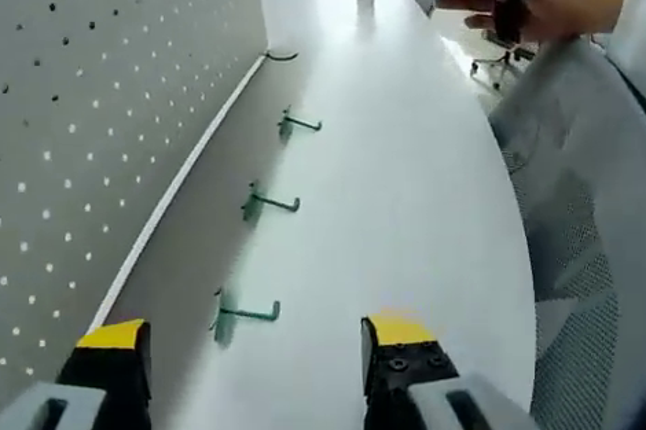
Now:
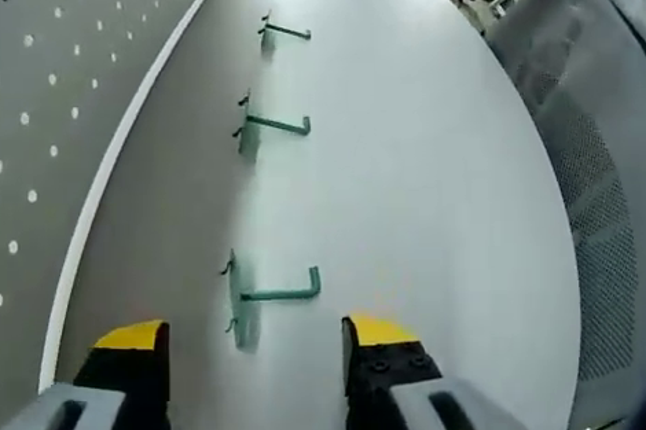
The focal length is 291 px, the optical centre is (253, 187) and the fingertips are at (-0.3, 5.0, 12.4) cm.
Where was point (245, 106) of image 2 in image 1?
[254, 187]
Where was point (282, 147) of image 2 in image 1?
[275, 219]
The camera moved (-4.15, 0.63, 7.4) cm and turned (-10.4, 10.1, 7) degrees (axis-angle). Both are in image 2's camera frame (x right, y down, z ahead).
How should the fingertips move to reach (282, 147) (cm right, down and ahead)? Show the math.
In image 1: (275, 219)
Lens distortion: small
Without the rotation = (275, 219) rotated by (10.4, -10.1, -7) degrees = (224, 166)
Shift in x = 224 - 282 = -58 px
Pixels from centre = 224 - 253 = -29 px
Depth = (focal length * move right - pixels from centre * move ahead) / shift = (291 * (-4.15) - (-29) * 7.4) / (-58) = (-1207.65 - (-214.6)) / (-58) = -993.05 / (-58) = 17.1 cm
Right of the camera = (x - centre x) * depth / focal length = (282 - 253) * 17.1 / 291 = 1.7 cm
Down from the camera = (y - centre y) * depth / focal length = (147 - 187) * 17.1 / 291 = -2.4 cm
From the fingertips = (right, down, depth) - fingertips = (1.7, -2.4, 17.1) - (-0.3, 5.0, 12.4) = (2.0, -7.4, 4.7) cm
Is that point where the fingertips would close? no
